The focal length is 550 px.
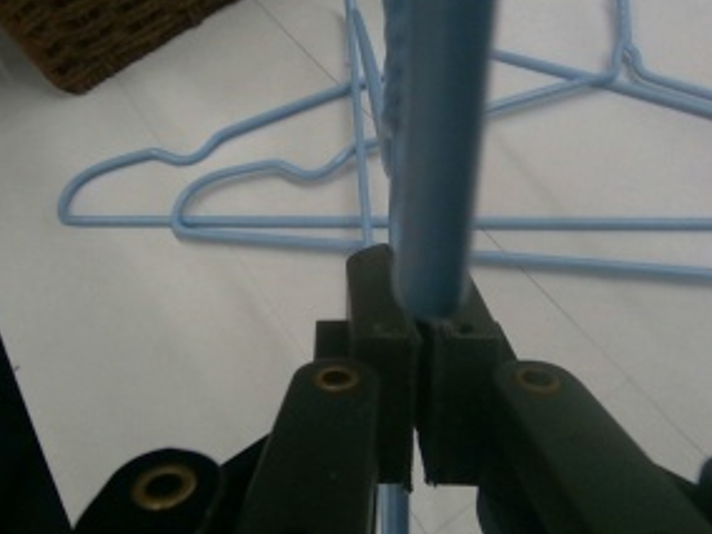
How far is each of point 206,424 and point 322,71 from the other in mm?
184

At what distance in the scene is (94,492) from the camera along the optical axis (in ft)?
0.68

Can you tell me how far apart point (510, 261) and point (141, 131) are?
0.649 ft

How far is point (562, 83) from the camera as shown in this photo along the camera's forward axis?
0.26m

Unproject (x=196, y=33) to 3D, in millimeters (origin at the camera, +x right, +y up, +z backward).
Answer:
(-91, 133, -309)

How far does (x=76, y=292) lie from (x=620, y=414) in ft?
0.76

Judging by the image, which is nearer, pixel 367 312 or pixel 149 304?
pixel 367 312

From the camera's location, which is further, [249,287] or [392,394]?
[249,287]

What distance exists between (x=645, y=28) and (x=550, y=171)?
0.319 feet

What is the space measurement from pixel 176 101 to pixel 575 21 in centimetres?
21.0

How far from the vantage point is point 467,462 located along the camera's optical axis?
3.11 inches

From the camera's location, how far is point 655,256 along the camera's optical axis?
21.8cm

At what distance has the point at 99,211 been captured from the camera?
0.27 m

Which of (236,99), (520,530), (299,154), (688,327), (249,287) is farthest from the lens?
(236,99)

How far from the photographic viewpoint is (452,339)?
0.08 m

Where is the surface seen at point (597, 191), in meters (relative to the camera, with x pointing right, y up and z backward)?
(0.103, 0.032, -0.233)

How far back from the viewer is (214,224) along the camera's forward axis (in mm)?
252

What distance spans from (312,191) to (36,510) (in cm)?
23.6

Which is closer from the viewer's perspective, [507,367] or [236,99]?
[507,367]

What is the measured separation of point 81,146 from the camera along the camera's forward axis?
0.28m

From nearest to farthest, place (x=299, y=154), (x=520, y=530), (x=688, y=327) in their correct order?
(x=520, y=530) → (x=688, y=327) → (x=299, y=154)

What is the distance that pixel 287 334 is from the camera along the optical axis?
225 mm

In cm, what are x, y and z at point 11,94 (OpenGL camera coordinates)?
(-19.9, 10.0, -30.9)
